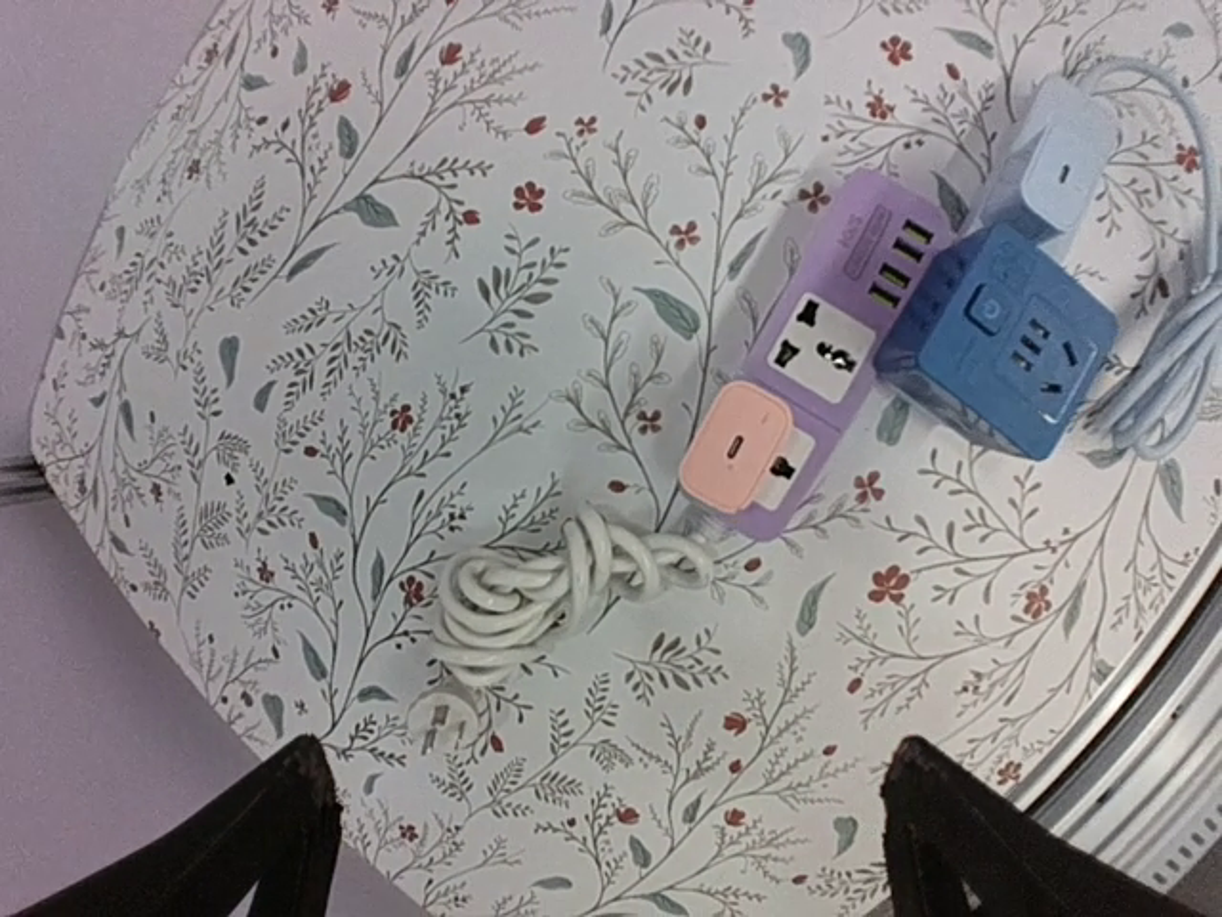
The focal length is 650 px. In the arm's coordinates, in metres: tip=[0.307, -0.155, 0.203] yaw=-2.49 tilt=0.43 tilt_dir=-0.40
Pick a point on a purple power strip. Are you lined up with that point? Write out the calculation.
Purple power strip: pixel (875, 247)
Where the gripper would land: (703, 552)
Offset right in the picture ≈ 0.070 m
Offset up in the picture ≈ 0.125 m
Picture right, in the arm's axes = (cos(yaw), sin(yaw)) = (cos(-2.49), sin(-2.49)) = (-0.795, -0.606)
Picture up, in the arm's axes = (-sin(yaw), cos(yaw)) = (0.606, -0.795)
Move = offset right × picture right + offset up × picture up = 0.070 × (-0.795, -0.606) + 0.125 × (0.606, -0.795) = (0.020, -0.142) m
Goal = tip + move = (0.307, -0.155) + (0.020, -0.142) = (0.327, -0.297) m
Distance to move = √(0.020² + (-0.142)²) = 0.143 m
Lined up (within 0.02 m)? 0.143 ≥ 0.02, so no
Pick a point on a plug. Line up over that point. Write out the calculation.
Plug: pixel (443, 717)
Where the gripper would land: (703, 552)
Offset right in the picture ≈ -0.134 m
Offset up in the picture ≈ -0.103 m
Picture right, in the arm's axes = (cos(yaw), sin(yaw)) = (cos(-2.49), sin(-2.49)) = (-0.795, -0.606)
Picture up, in the arm's axes = (-sin(yaw), cos(yaw)) = (0.606, -0.795)
Move = offset right × picture right + offset up × picture up = -0.134 × (-0.795, -0.606) + (-0.103) × (0.606, -0.795) = (0.044, 0.163) m
Goal = tip + move = (0.307, -0.155) + (0.044, 0.163) = (0.351, 0.008) m
Distance to move = √(0.044² + 0.163²) = 0.169 m
Lined up before the move (within 0.02 m)? 0.169 ≥ 0.02, so no
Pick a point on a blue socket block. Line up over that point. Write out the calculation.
Blue socket block: pixel (999, 342)
Where the gripper would land: (703, 552)
Offset right in the picture ≈ 0.100 m
Offset up in the picture ≈ 0.082 m
Picture right, in the arm's axes = (cos(yaw), sin(yaw)) = (cos(-2.49), sin(-2.49)) = (-0.795, -0.606)
Picture up, in the arm's axes = (-sin(yaw), cos(yaw)) = (0.606, -0.795)
Move = offset right × picture right + offset up × picture up = 0.100 × (-0.795, -0.606) + 0.082 × (0.606, -0.795) = (-0.030, -0.126) m
Goal = tip + move = (0.307, -0.155) + (-0.030, -0.126) = (0.277, -0.281) m
Distance to move = √((-0.030)² + (-0.126)²) = 0.130 m
Lined up before the move (within 0.02 m)? 0.130 ≥ 0.02, so no
